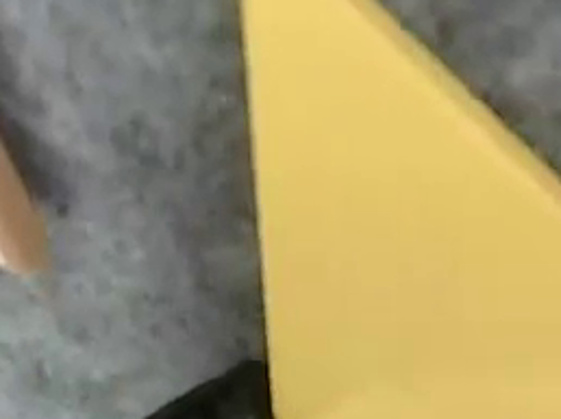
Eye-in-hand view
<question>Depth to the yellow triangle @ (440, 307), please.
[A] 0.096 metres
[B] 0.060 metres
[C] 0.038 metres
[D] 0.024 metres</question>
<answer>A</answer>
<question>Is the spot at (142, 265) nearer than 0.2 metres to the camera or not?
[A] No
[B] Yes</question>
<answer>B</answer>
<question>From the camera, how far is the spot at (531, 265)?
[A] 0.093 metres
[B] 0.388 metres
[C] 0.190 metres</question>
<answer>A</answer>
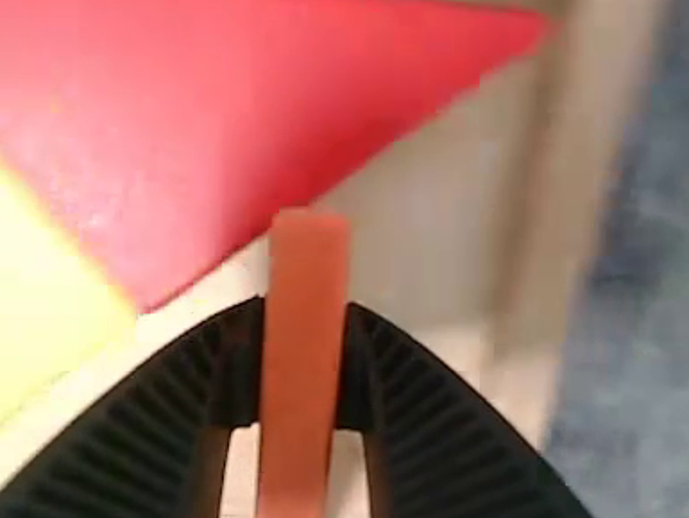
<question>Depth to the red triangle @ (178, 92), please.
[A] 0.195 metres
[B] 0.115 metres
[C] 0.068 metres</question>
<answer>B</answer>
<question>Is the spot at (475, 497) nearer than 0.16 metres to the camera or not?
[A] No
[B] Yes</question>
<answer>B</answer>
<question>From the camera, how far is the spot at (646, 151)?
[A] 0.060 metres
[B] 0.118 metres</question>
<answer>B</answer>
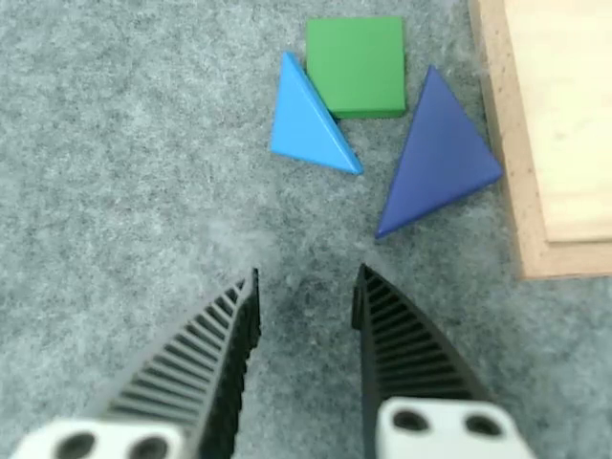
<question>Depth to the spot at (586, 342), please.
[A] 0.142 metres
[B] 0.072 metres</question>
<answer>A</answer>
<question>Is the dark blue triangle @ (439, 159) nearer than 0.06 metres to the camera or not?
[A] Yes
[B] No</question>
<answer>B</answer>
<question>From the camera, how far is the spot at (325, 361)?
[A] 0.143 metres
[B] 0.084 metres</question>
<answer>A</answer>
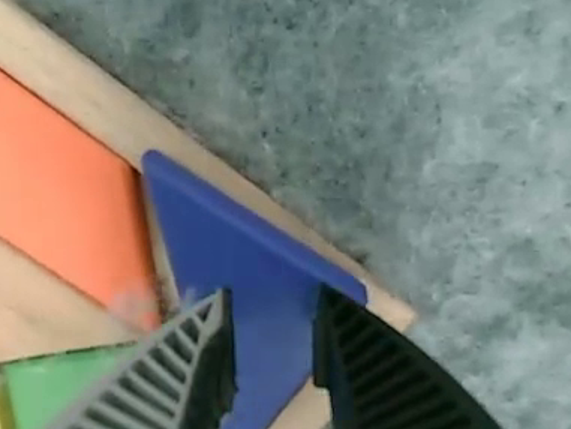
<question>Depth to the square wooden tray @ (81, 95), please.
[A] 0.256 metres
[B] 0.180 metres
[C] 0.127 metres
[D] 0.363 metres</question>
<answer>C</answer>
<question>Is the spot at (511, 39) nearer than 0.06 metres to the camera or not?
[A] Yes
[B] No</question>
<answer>B</answer>
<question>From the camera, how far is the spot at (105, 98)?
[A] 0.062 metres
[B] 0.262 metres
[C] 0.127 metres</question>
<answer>C</answer>
